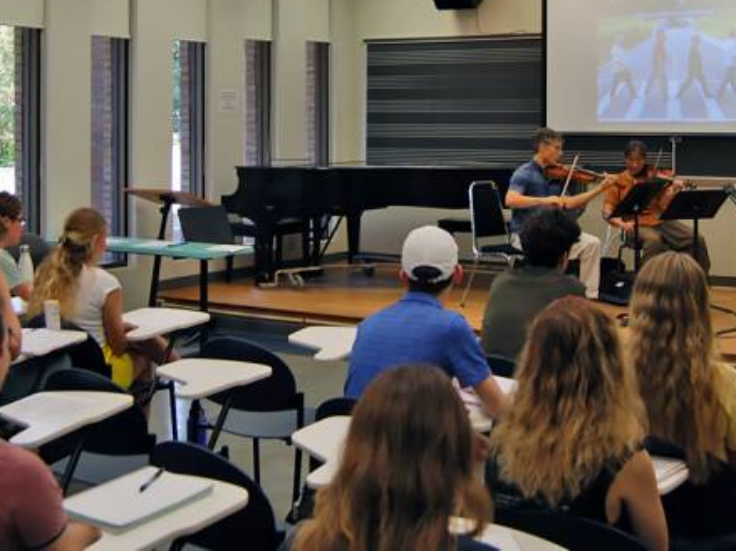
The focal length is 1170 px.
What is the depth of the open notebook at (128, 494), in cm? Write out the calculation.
Edges: (62, 505), (211, 481)
Physical span ≈ 33.2 cm
Span in the image = sqrt((211 - 62)^2 + (505 - 481)^2) = 151 px
Depth = focal length * physical span / span in the image = 1170 * 33.2 / 151 = 257.2 cm
